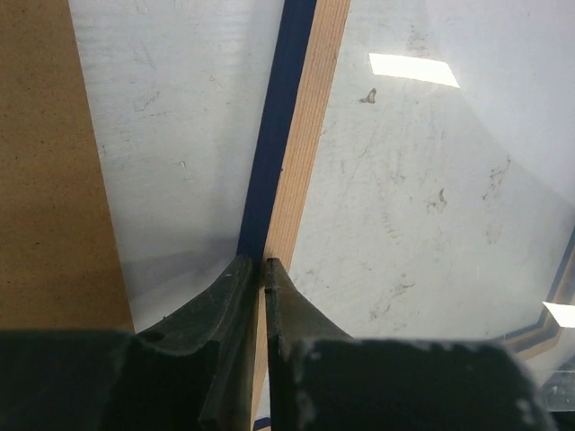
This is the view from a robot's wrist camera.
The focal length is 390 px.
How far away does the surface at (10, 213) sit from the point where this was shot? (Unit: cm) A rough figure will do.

About 11 centimeters from the camera.

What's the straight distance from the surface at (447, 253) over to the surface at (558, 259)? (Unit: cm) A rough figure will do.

Just about 23 centimeters.

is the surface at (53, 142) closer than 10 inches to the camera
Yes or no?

Yes.

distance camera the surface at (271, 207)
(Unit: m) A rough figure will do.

Its depth is about 0.16 meters.

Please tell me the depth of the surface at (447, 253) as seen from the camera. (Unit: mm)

Close to 272 millimeters.

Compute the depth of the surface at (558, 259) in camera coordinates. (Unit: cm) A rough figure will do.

About 42 centimeters.

